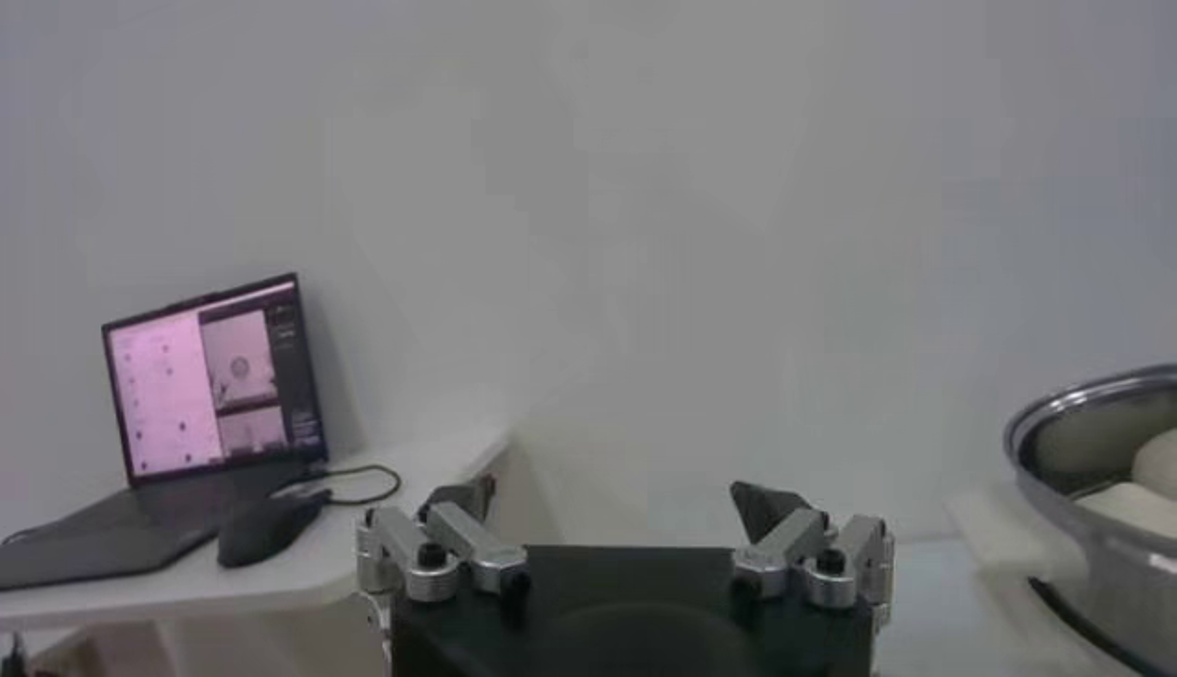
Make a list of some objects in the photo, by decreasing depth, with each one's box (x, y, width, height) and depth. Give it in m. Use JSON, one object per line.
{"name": "black laptop", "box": [0, 274, 327, 315], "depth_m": 0.841}
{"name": "black computer mouse", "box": [217, 489, 114, 79], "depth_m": 0.529}
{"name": "silver metal pot", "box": [1004, 364, 173, 309], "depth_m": 0.418}
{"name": "white round object", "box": [1131, 429, 46, 71], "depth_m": 0.397}

